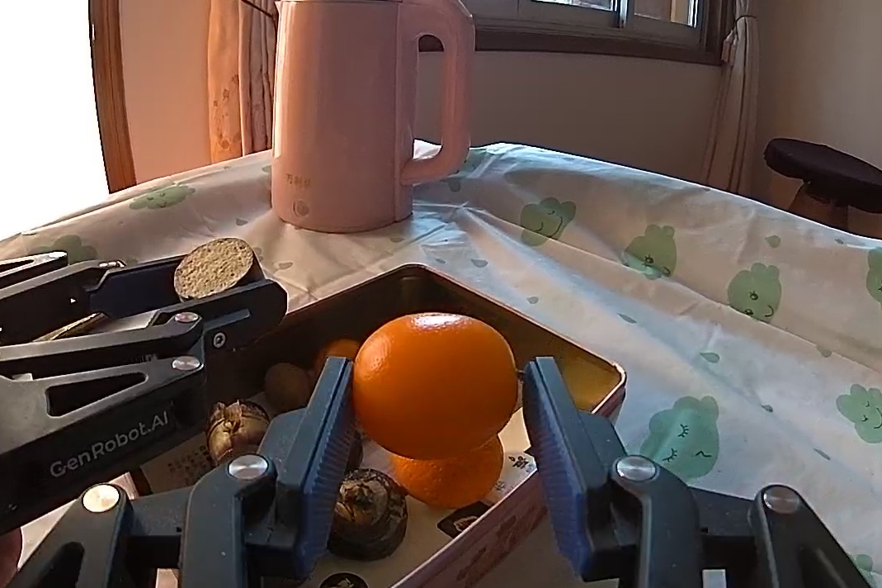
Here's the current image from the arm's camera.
> Would a camera move just long enough to touch the pink kettle be too short to touch the orange at 432,379?
no
> If a robot cleared objects in order of distance from the camera, farthest first, would the pink kettle be cleared before the orange at 432,379?
yes
